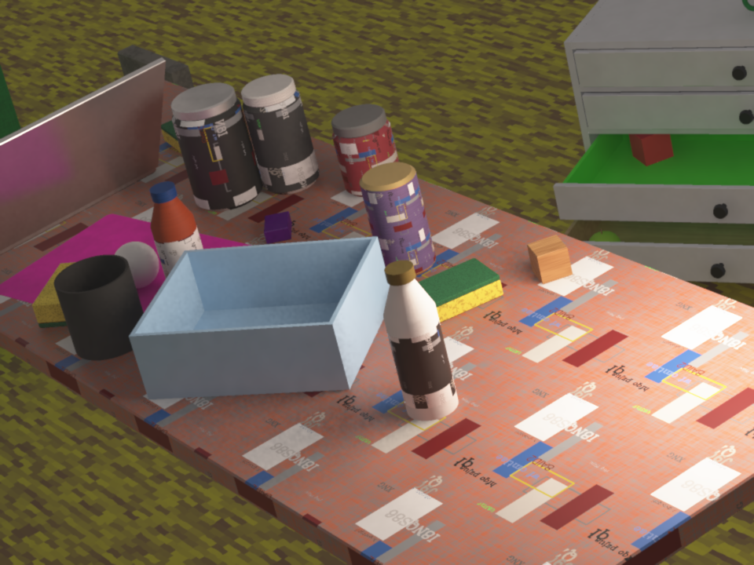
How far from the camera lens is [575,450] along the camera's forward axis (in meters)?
2.27

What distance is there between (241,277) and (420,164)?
2.52 metres

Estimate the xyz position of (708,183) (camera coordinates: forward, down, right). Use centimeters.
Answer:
(432.9, -18.7, 62.5)

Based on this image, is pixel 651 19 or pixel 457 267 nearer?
pixel 457 267

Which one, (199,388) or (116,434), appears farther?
(116,434)

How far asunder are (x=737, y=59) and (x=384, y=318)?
80.32 inches

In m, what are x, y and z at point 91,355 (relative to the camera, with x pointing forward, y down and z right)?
(2.650, 0.085, -0.329)

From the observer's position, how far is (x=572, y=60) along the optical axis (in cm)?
439.0

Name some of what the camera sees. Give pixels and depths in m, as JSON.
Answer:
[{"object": "mug", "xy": [99, 305], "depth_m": 2.615}, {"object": "cube", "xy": [550, 259], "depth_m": 2.566}]

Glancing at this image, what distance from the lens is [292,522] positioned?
7.537 ft

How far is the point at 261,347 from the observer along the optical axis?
246.8cm

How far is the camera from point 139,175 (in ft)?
10.05

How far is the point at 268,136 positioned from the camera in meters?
2.89

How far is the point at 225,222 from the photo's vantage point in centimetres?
290.0

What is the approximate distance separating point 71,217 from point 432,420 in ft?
2.69

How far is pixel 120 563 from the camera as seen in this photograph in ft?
13.12

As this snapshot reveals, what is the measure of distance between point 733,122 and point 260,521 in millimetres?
1161

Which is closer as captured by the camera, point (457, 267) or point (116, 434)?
point (457, 267)
